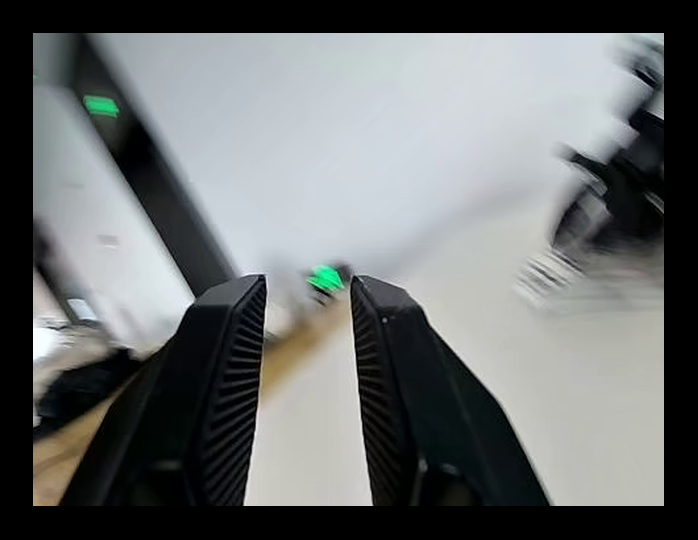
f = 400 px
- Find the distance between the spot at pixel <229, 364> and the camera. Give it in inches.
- Its depth is about 2.5 inches.
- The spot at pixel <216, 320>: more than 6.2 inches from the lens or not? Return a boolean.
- false
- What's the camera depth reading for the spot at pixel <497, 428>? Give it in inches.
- The depth is 2.3 inches.
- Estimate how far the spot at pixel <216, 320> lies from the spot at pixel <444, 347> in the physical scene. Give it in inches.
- That's roughly 1.5 inches.
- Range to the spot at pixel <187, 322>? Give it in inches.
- The spot at pixel <187, 322> sits about 2.7 inches away.
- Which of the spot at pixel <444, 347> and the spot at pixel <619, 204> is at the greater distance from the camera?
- The spot at pixel <619, 204> is more distant.
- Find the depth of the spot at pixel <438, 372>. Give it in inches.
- Looks like 2.4 inches.
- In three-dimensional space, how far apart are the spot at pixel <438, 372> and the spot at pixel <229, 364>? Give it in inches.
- About 1.3 inches, straight-line.
